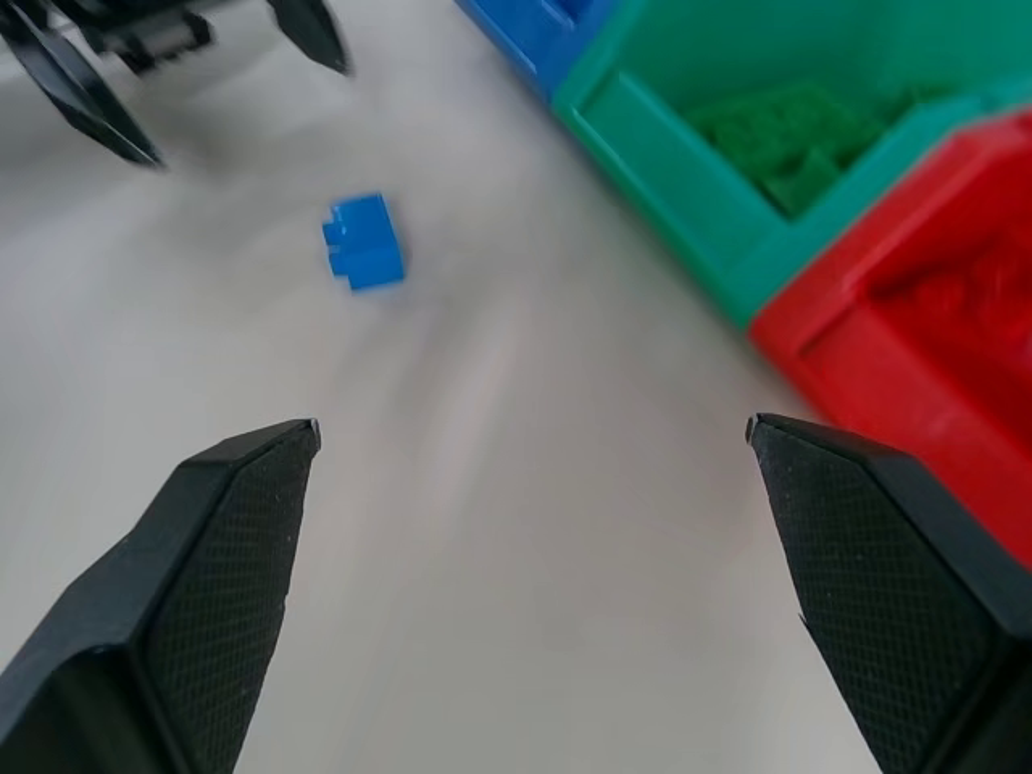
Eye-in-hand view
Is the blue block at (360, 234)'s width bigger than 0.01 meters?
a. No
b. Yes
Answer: b. Yes
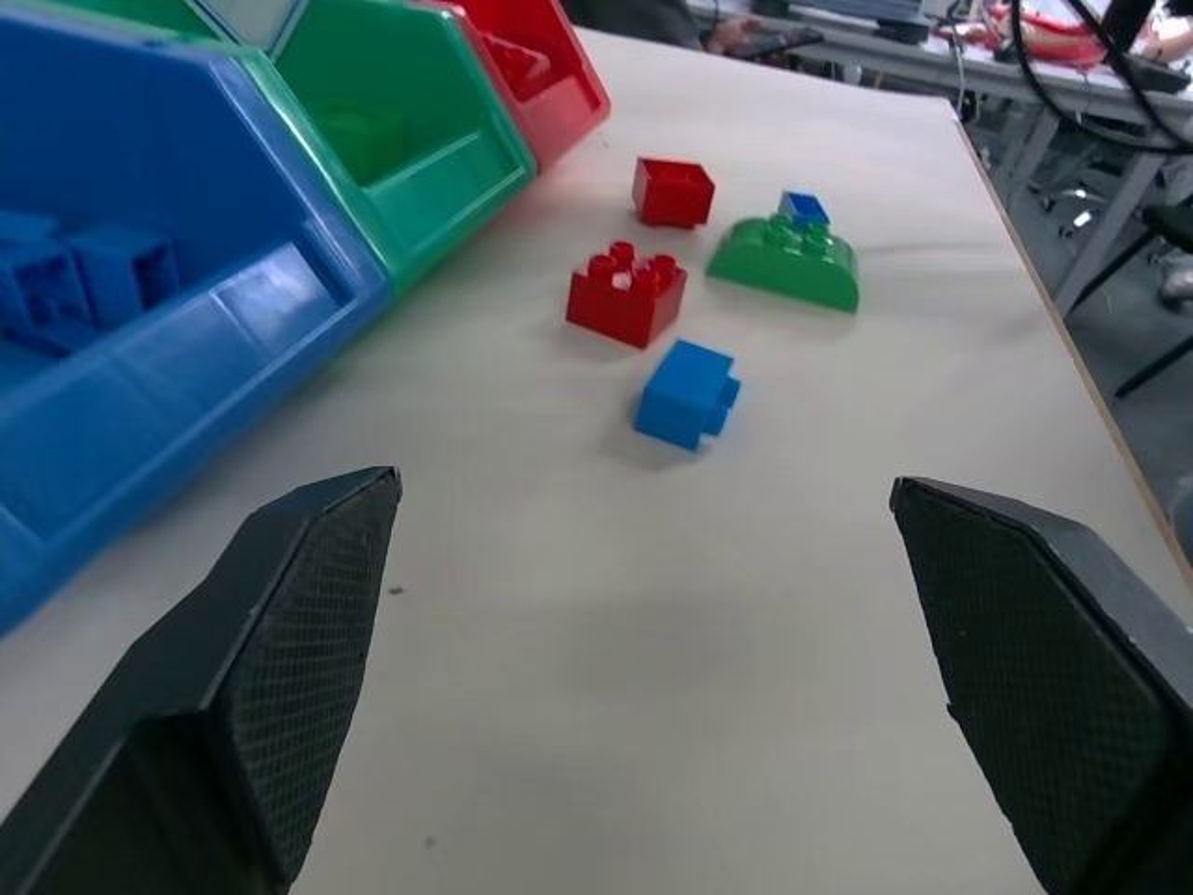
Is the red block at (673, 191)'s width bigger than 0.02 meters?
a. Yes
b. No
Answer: a. Yes
